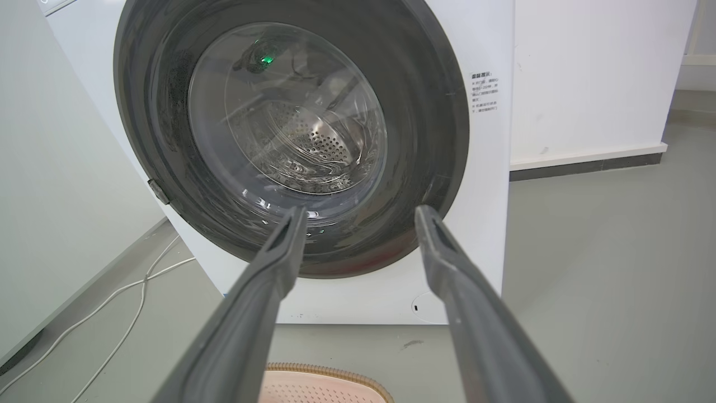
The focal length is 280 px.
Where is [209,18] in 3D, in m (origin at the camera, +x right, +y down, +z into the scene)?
(-0.177, -0.216, 0.329)

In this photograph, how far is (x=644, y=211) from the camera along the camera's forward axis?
2.527 feet

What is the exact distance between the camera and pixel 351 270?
0.486 meters

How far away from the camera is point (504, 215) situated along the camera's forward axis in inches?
16.84

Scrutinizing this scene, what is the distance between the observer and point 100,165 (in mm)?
1089

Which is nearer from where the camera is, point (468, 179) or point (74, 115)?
point (468, 179)

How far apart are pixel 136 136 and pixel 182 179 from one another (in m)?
0.091

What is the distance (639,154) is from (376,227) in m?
1.061

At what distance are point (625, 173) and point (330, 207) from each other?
3.508 feet

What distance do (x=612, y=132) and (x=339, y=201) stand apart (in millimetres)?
996

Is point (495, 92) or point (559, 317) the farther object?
point (559, 317)

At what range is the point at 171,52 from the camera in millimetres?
360

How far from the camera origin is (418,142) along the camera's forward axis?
0.348 metres

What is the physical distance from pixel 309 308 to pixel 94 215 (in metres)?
1.020

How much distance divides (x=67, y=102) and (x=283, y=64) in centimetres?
113.4

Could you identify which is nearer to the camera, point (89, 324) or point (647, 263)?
point (647, 263)

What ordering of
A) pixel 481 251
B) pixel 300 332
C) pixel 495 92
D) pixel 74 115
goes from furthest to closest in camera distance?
pixel 74 115 → pixel 300 332 → pixel 481 251 → pixel 495 92

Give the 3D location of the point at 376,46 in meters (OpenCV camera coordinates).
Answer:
(0.022, -0.165, 0.302)

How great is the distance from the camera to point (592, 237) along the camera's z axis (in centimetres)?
74.8

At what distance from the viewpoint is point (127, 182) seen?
1.194 metres

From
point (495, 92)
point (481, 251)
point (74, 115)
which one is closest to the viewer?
point (495, 92)

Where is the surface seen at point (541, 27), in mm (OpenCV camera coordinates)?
(525, -485, 773)

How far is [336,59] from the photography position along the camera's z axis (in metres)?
0.349
